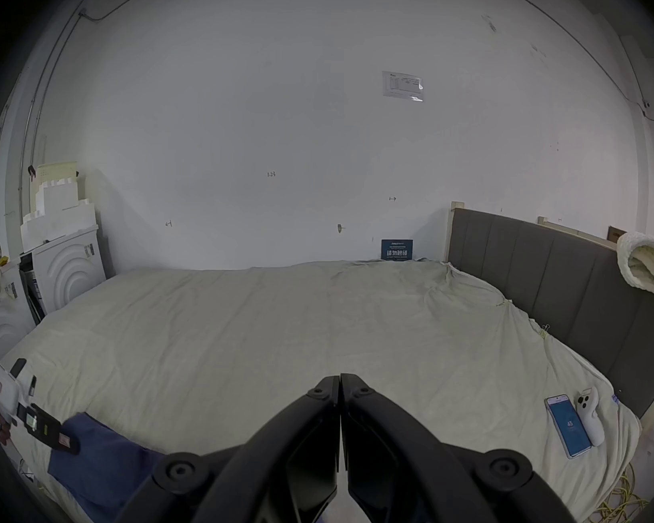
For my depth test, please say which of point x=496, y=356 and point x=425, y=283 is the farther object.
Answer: point x=425, y=283
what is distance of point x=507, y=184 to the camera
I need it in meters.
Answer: 1.072
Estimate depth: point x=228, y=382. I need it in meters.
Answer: 0.400
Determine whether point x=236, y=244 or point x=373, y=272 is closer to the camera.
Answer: point x=373, y=272
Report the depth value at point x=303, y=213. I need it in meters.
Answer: 1.134
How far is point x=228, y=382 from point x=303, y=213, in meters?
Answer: 0.886
